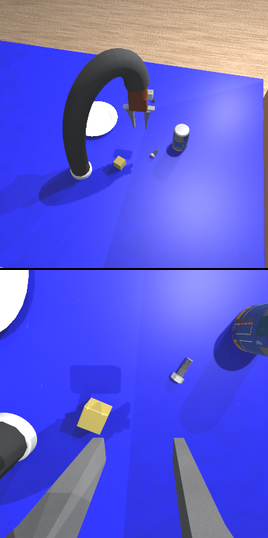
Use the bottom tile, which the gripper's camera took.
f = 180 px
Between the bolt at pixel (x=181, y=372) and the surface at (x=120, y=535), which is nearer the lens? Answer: The bolt at pixel (x=181, y=372).
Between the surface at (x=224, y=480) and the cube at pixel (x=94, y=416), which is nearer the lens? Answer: The cube at pixel (x=94, y=416).
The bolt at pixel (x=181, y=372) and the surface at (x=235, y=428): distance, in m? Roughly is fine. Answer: 0.15 m.
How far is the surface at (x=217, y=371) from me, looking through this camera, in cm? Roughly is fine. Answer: 28 cm.
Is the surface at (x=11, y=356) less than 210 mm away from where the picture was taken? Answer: No.
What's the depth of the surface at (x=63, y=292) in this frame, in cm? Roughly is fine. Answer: 26 cm.
